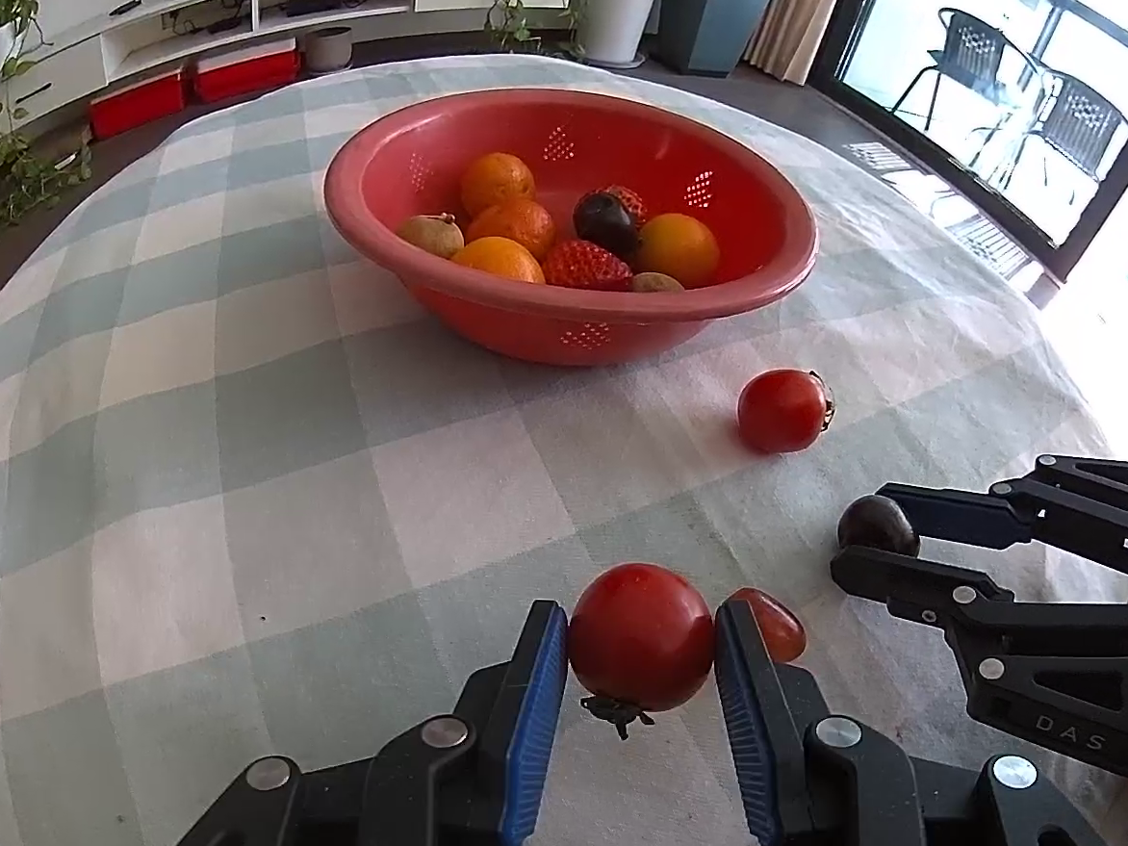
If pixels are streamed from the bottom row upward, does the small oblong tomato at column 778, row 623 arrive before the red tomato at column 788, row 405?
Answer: Yes
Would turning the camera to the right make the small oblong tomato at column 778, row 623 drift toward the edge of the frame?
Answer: No
